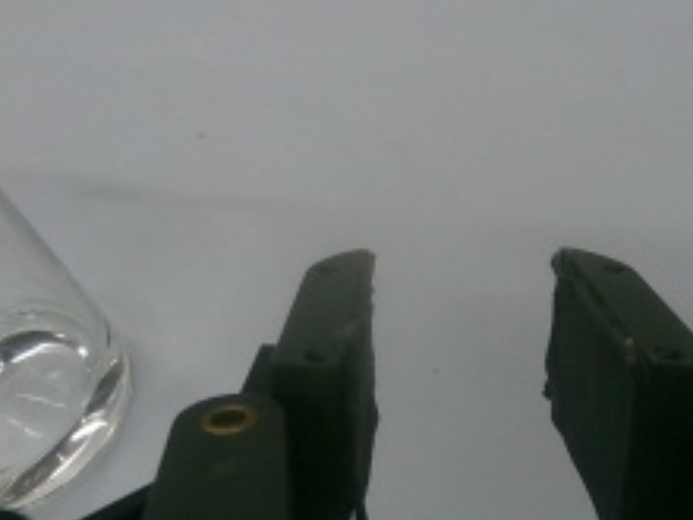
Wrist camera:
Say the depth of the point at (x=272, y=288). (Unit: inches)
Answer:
8.5
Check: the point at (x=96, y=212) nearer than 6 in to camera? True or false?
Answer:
false
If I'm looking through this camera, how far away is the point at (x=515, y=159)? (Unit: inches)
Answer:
8.8
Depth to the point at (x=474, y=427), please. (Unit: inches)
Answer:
6.8
